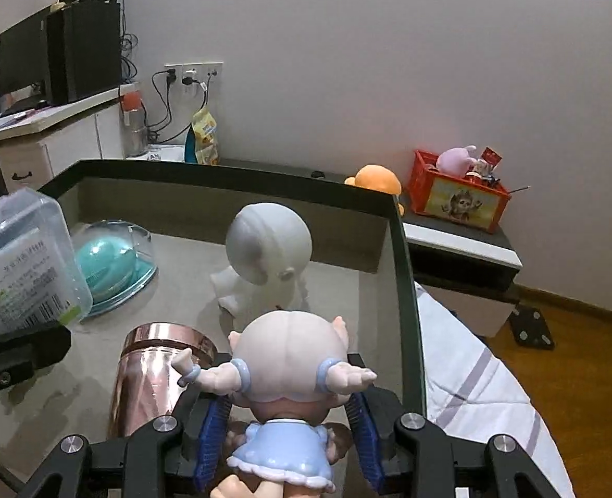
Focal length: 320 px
closer to camera (the copper jar at (x=152, y=384) vs the teal dome at (x=110, y=259)) = the copper jar
the copper jar at (x=152, y=384)–the teal dome at (x=110, y=259) distance = 0.103 m
the surface at (x=370, y=142) depth = 1.104 m
camera depth of the dark-rimmed tray at (x=402, y=261) = 0.170 m
